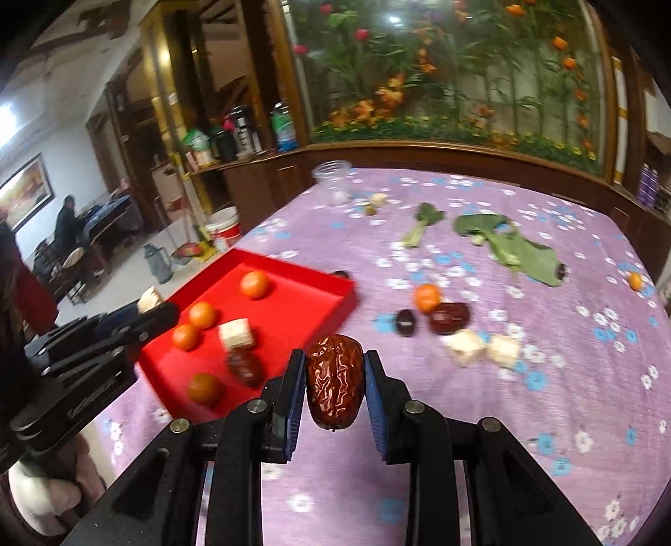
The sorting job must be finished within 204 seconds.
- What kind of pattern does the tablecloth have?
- It has small white and blue flowers on a purple background.
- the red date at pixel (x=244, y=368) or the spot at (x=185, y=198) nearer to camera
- the red date at pixel (x=244, y=368)
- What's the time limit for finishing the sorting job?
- 204 seconds
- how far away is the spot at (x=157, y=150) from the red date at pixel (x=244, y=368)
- ~5.15 metres
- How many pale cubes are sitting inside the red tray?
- There is one pale cube in the red tray.
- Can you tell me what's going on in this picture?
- A black gripper holds a wrinkled reddish-brown fruit over a table with a purple floral cloth, a red tray and scattered produce, while another gripper reaches in from the left.
